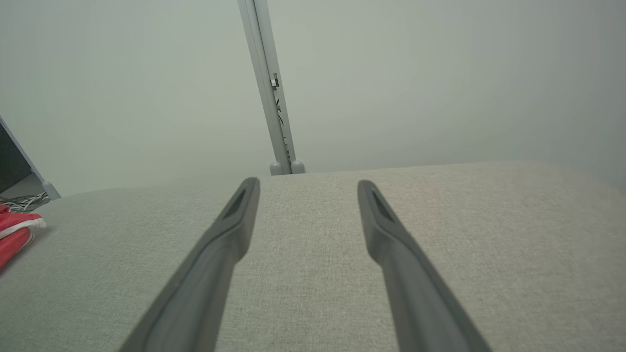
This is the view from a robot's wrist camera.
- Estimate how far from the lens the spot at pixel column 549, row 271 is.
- Around 217 mm.
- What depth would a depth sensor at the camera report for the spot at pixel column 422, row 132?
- Around 658 mm.
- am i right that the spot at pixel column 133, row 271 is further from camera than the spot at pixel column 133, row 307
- Yep.
